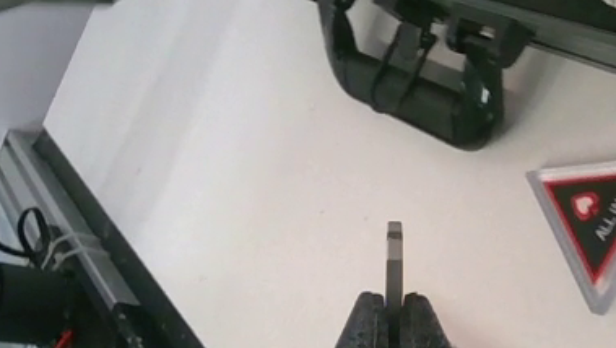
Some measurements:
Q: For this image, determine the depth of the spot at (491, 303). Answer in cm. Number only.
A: 31.0
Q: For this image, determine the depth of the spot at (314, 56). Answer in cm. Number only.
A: 46.1
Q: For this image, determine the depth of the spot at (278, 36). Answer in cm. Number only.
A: 49.9
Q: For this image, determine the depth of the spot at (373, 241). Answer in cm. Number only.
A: 37.7
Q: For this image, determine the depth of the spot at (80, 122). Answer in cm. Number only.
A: 71.7
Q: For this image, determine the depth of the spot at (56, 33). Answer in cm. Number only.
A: 82.7
